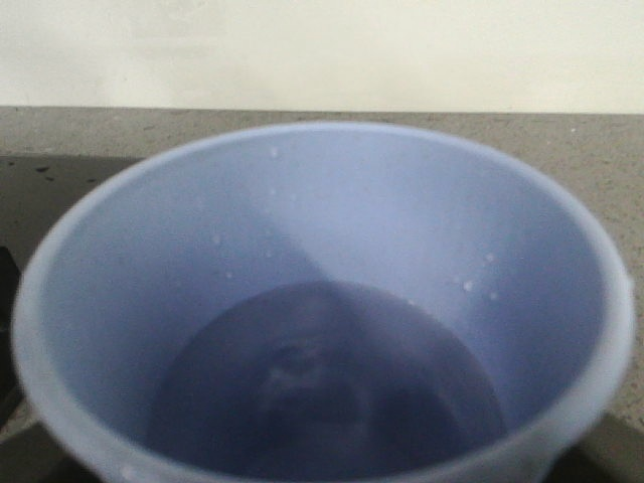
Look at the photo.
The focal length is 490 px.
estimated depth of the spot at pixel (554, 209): 3.7 inches
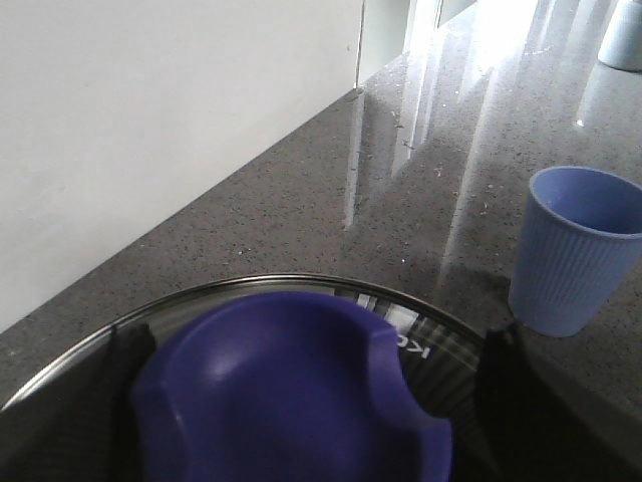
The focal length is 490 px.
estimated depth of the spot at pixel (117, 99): 14.2 inches
